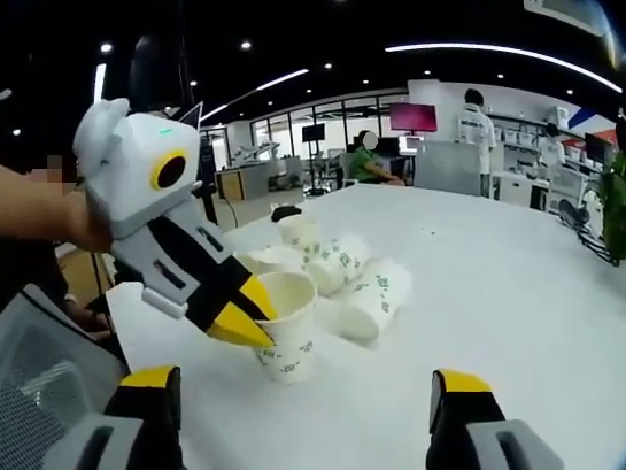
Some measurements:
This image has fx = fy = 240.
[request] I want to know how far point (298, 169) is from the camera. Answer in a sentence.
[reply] Its depth is about 5.17 m.
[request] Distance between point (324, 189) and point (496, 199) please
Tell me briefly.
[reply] Just about 3.37 m.
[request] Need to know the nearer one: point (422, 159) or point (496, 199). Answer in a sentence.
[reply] It looks like point (422, 159) is nearer.
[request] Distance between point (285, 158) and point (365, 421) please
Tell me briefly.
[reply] Close to 5.35 m.
